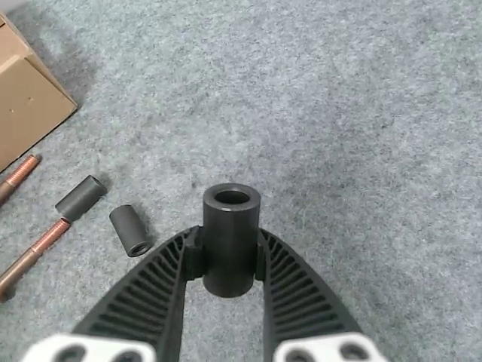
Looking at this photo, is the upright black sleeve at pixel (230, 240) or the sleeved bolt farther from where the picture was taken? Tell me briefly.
That would be the sleeved bolt.

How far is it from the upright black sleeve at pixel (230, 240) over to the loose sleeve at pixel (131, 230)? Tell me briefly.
My estimate is 14.1 cm.

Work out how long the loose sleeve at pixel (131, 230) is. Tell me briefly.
It's 3.7 cm long.

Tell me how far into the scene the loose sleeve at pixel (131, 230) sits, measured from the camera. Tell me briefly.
23.5 cm from the camera.

